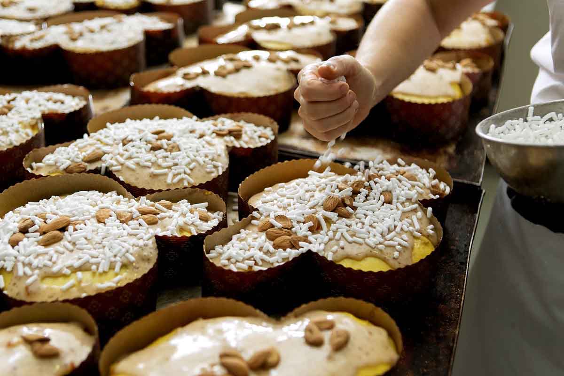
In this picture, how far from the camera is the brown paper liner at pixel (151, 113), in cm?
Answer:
109.0 cm.
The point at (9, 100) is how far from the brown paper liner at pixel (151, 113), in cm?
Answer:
17.5 cm.
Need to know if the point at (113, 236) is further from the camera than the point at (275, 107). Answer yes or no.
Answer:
No.
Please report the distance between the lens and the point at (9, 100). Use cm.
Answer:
108.5 cm.
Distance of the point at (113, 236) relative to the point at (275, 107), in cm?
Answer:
38.6 cm.
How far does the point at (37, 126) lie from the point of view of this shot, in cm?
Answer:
104.1 cm.
